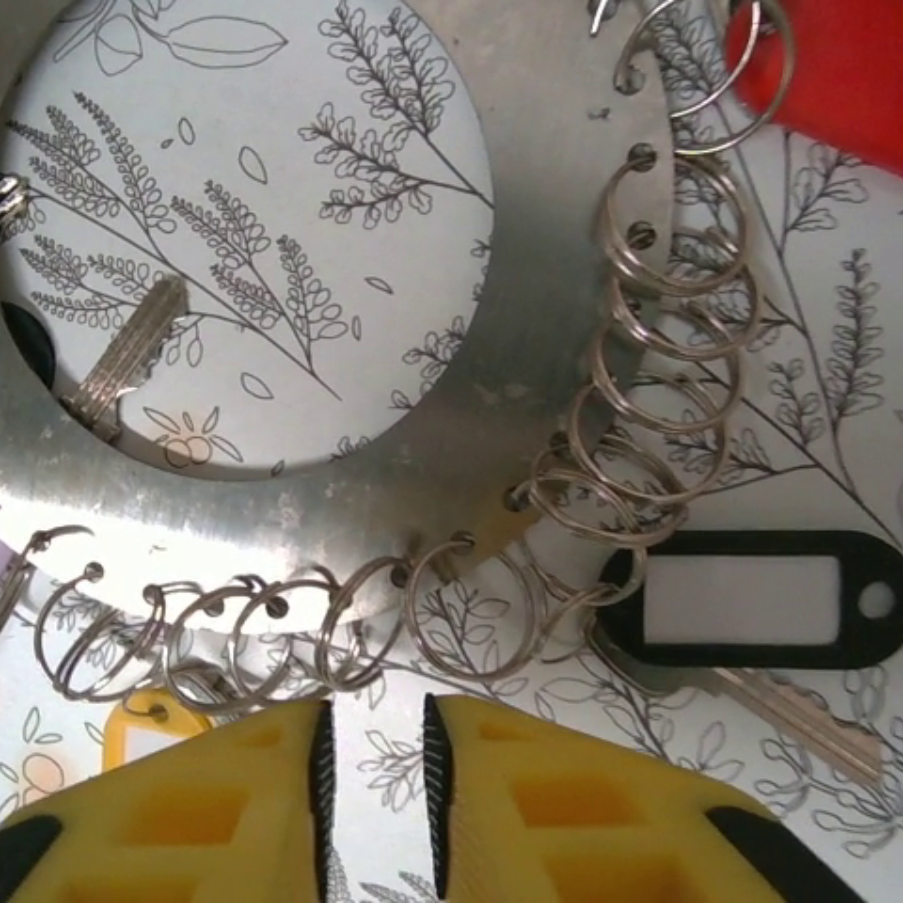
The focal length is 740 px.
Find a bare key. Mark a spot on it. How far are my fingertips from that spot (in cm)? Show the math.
Where the fingertips would meet: pixel (379, 730), depth ≈ 9.3 cm
Bare key: pixel (847, 747), depth ≈ 11.8 cm
Forward = object depth − fingertip depth = 11.8 − 9.3 = 2.5 cm
Right of the fingertips ≈ 7.6 cm
Down from the fingertips ≈ 1.3 cm
Distance = √(forward² + right² + down²) = √(2.5² + 7.6² + 1.3²) = 8.1 cm
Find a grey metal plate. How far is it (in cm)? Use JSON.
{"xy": [559, 126], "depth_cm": 11.4}
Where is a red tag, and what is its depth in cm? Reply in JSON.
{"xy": [877, 93], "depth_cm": 10.1}
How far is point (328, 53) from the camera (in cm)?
11.9
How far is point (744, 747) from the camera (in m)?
0.121
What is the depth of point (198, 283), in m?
0.127
